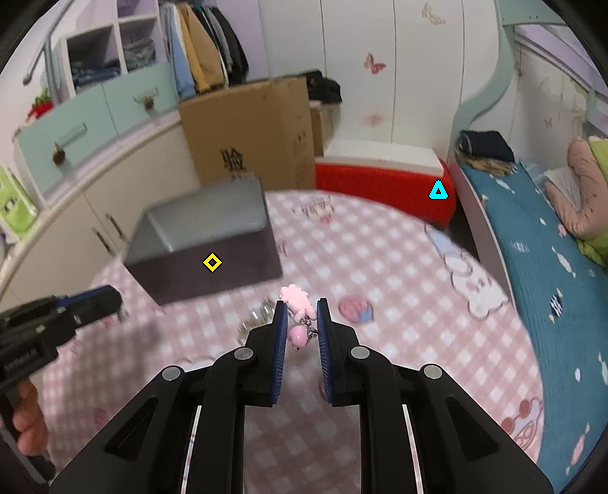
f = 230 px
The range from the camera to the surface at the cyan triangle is 102.0 cm.
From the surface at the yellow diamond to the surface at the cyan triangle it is 119.0 cm.
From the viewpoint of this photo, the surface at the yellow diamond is 18.9 cm away.
